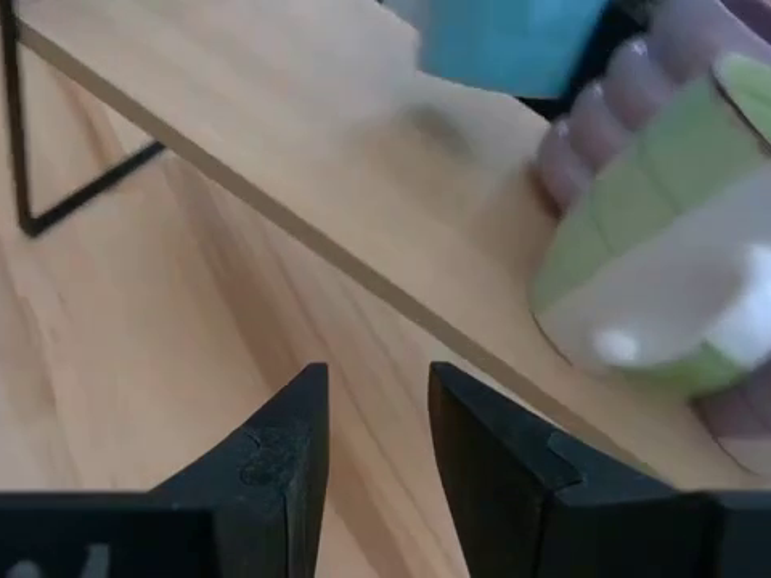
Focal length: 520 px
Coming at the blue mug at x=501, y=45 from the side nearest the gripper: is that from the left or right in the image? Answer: left
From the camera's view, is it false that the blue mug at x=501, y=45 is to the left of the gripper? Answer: yes
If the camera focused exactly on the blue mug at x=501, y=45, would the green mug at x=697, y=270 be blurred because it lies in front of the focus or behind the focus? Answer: in front of the focus
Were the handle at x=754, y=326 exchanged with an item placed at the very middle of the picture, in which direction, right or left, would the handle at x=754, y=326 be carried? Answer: left
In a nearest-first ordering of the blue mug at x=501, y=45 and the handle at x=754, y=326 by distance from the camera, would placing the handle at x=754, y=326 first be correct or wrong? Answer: correct
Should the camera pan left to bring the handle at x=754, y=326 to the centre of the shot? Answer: no
